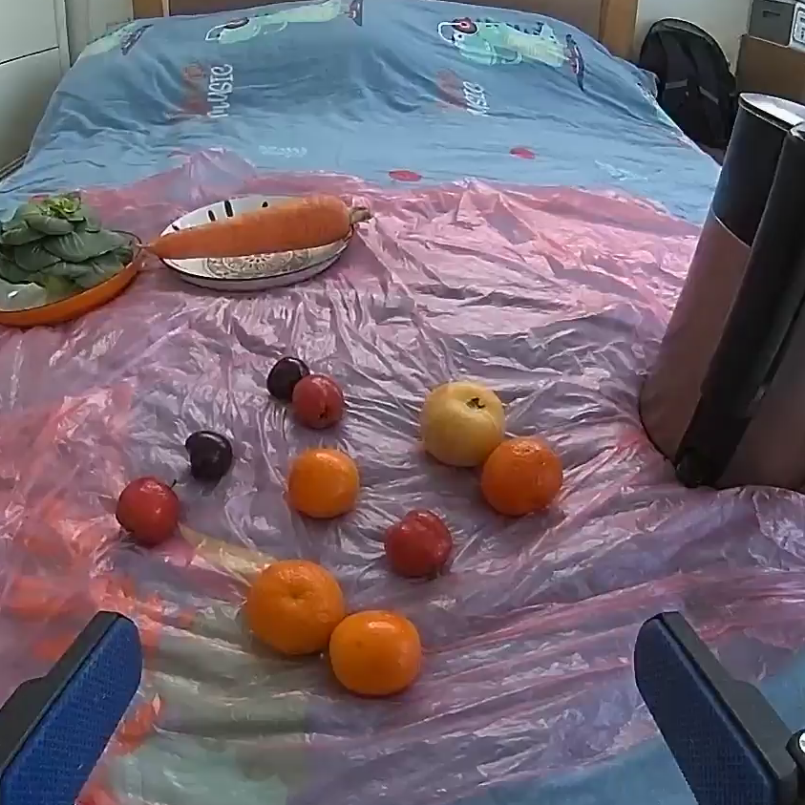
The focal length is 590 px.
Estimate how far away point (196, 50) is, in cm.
102.2
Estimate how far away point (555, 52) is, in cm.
113.8
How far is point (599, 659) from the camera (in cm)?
25.4
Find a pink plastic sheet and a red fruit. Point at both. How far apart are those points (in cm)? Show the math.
Pink plastic sheet: pixel (535, 292), depth ≈ 47.0 cm
Red fruit: pixel (418, 546), depth ≈ 28.8 cm
Offset in the image plane ≈ 21.1 cm
Depth offset = 47.0 - 28.8 = 18.2 cm
Straight-line distance = √(offset in the image plane² + depth offset²) = √(21.1² + 18.2²) = 27.9 cm
